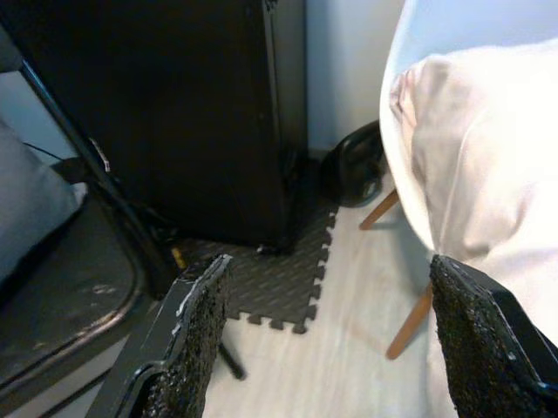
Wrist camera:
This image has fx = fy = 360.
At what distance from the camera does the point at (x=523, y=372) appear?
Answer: 64mm
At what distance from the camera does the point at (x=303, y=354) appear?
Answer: 795mm
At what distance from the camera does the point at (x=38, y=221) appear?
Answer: 486mm
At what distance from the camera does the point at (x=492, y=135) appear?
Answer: 364mm
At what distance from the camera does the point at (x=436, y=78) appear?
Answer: 501mm
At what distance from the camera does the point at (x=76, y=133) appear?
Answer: 516mm
